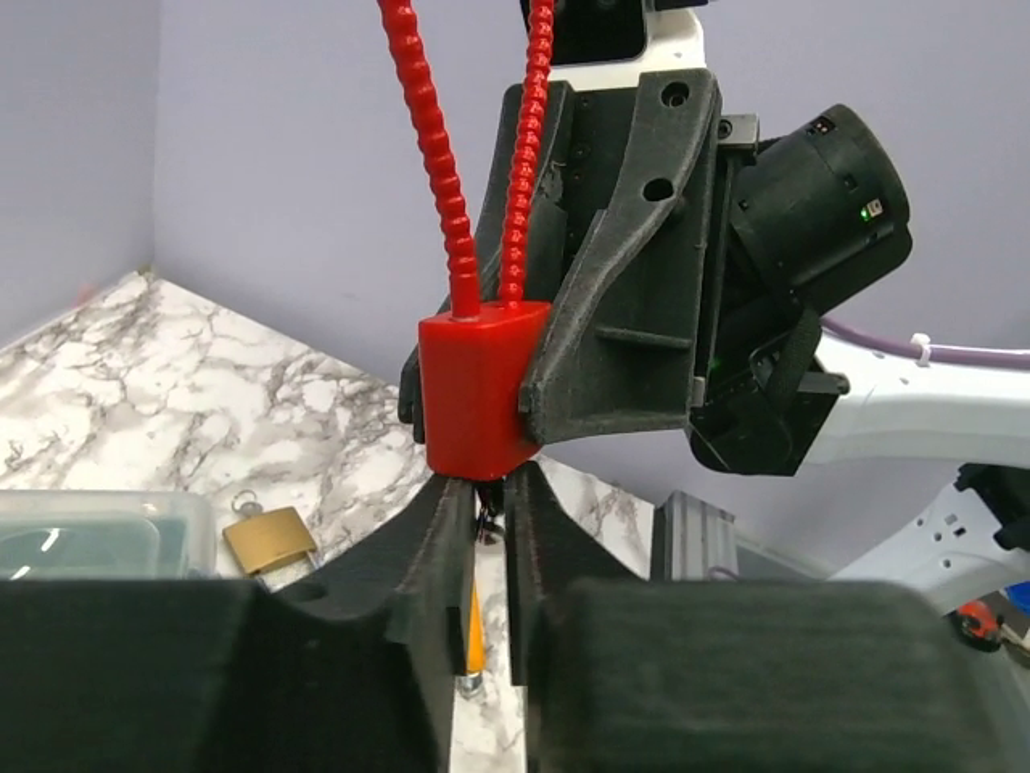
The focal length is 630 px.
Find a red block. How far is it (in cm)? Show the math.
Location: (473, 361)
Edges: (484, 305), (484, 480)
Span in pixels = 480 - 305 = 175 px
Actual span ≈ 3.5 cm
Distance from the camera = focal length * actual span / span in pixels = 630 * 3.5 / 175 = 12.6 cm
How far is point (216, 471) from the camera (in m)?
0.608
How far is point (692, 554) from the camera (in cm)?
77.0
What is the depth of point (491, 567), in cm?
64.8
